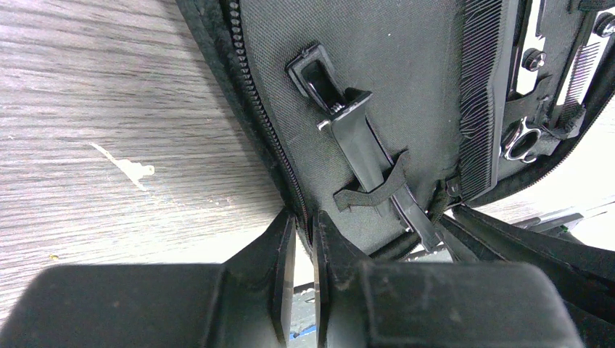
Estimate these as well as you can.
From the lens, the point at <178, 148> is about 10.2 centimetres away.
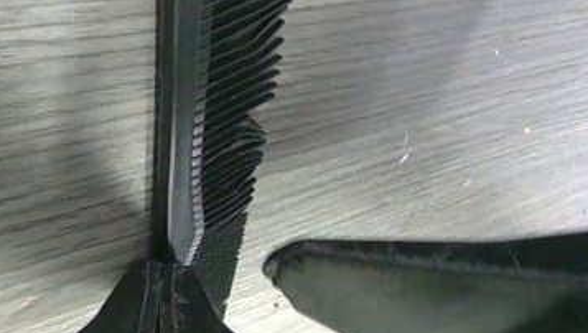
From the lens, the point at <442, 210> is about 23.7 centimetres away.
